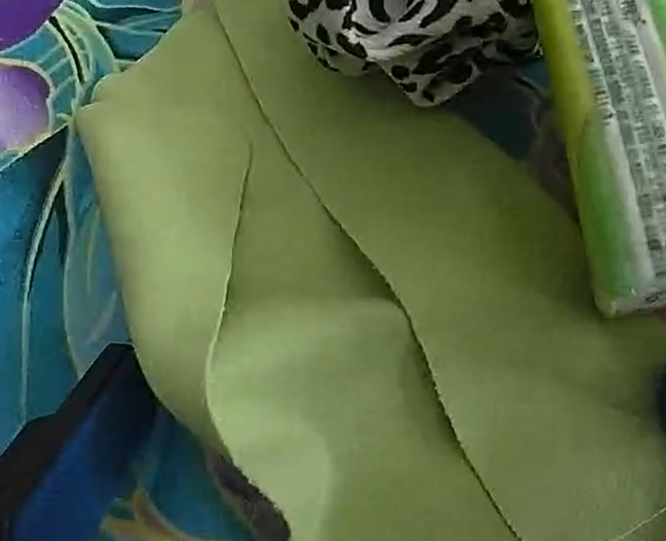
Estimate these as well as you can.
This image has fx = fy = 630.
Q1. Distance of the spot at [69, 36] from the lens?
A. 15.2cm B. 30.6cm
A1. A.

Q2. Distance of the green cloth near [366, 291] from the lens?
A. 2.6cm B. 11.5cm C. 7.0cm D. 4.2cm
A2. B.

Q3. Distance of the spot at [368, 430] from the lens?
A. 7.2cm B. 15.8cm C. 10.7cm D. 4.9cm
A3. C.

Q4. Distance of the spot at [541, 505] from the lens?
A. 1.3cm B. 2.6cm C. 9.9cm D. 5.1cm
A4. C.

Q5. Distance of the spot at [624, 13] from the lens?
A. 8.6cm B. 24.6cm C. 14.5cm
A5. A.

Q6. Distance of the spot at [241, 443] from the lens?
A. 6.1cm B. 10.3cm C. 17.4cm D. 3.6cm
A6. B.

